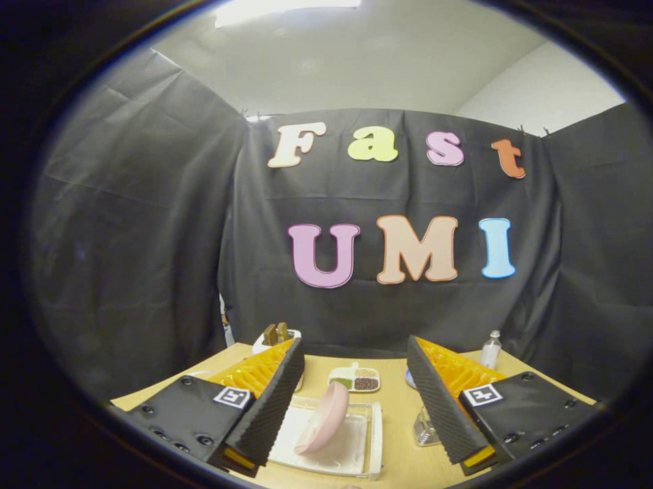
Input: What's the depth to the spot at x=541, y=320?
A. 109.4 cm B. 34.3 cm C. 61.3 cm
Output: C
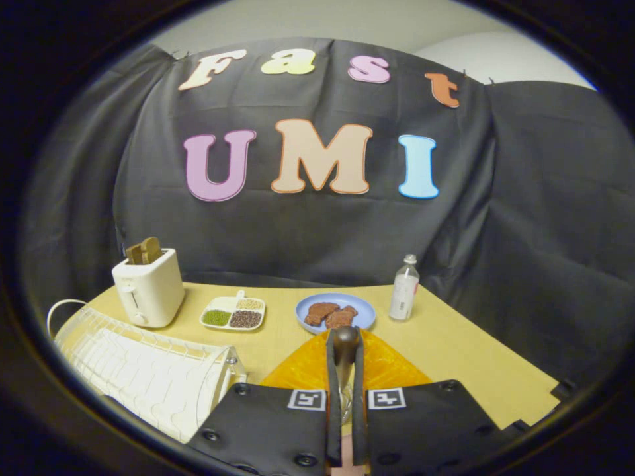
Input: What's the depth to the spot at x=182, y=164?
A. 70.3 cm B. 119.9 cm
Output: A
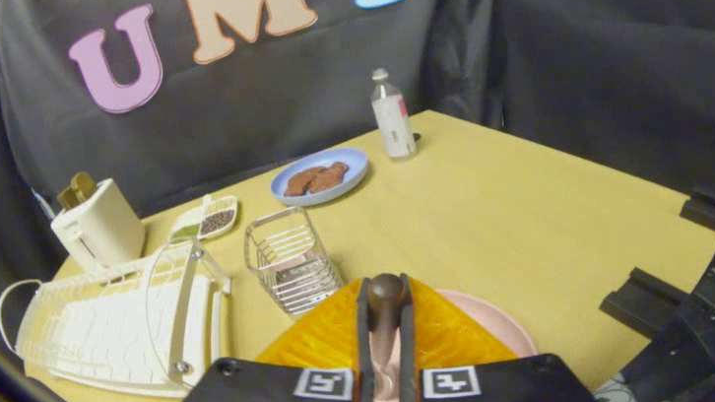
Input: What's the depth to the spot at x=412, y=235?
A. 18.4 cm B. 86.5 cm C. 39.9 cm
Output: C
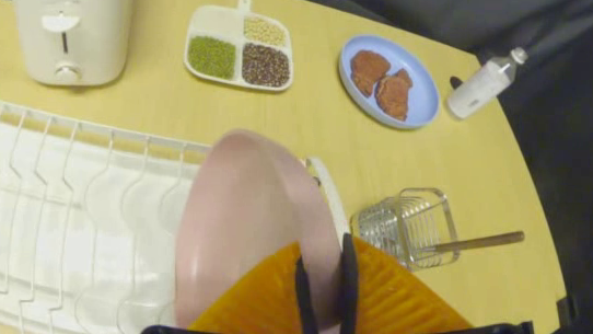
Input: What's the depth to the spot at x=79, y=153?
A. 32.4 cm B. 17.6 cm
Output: A
